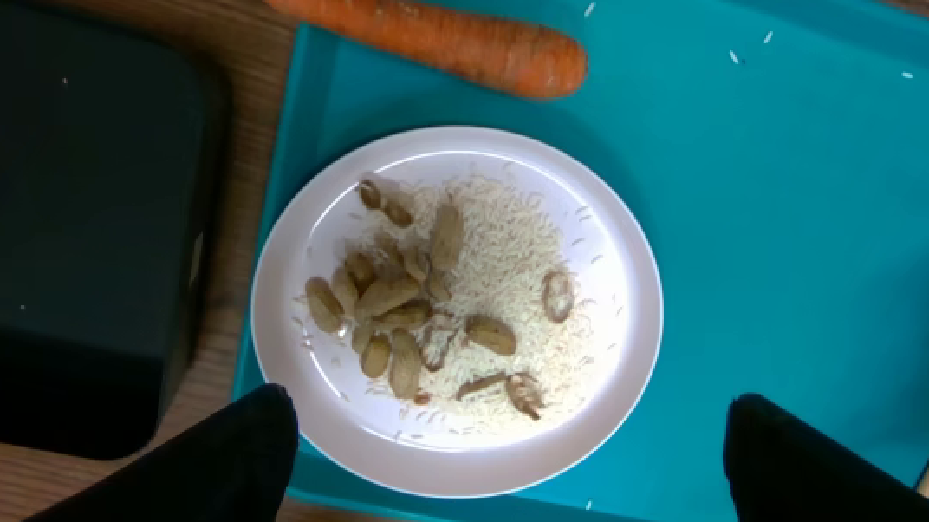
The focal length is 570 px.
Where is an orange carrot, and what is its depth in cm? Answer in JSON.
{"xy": [524, 59], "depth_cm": 21.8}
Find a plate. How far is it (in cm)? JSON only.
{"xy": [370, 432], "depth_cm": 28.6}
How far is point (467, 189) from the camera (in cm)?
25.2
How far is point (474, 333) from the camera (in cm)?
25.1
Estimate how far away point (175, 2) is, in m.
0.23
